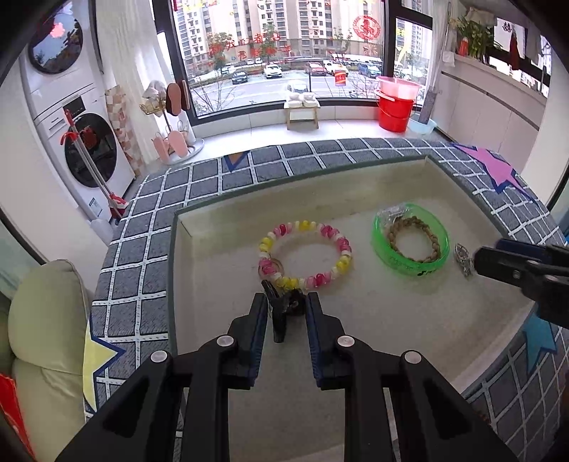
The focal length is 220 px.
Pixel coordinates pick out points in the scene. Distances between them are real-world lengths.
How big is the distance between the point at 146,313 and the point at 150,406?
13.9cm

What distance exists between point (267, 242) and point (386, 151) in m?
0.235

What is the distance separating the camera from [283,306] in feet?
0.436

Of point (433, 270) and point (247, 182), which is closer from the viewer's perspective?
point (433, 270)

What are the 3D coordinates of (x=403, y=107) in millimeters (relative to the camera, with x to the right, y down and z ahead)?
(925, -1078, 1311)

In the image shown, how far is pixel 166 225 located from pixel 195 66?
1.825 m

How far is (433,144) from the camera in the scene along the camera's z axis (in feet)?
0.982

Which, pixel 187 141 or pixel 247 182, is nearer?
pixel 247 182

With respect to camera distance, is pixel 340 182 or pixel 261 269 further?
pixel 340 182

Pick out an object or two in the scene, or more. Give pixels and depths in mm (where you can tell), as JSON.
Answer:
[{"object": "pink-and-yellow beaded bracelet", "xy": [306, 254]}, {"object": "black clip", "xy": [283, 309], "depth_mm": 132}]

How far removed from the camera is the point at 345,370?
68mm

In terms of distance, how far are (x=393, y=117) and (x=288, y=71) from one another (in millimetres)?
936

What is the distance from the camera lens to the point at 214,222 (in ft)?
0.630

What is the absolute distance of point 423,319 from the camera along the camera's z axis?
5.21 inches

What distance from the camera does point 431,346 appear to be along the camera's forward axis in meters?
0.119

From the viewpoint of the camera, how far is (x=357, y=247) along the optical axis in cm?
17.6

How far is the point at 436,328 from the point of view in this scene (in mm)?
126

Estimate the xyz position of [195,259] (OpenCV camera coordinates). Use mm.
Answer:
(-81, 14, 183)
